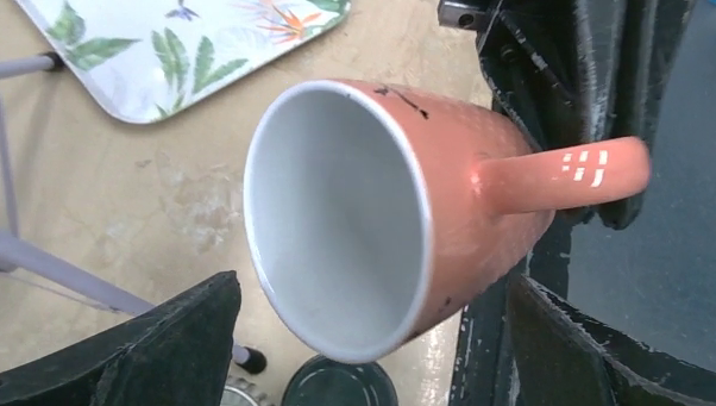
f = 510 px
[request] What's the distance from my viewpoint to pixel column 491, row 141?
[reply] approx. 145 mm
[request] I'd like the distance from the camera to the handle at column 578, row 173.
[reply] approx. 115 mm
[request] How far would I have to move to get from pixel column 444, row 211 to pixel column 168, row 155 in a straight line?
[reply] approx. 459 mm
[request] Estimate the distance from the camera to pixel column 89, row 229.
[reply] approx. 490 mm
[request] Tell me how far into the scene pixel column 576, row 117 sits, measured from the camera.
[reply] approx. 149 mm
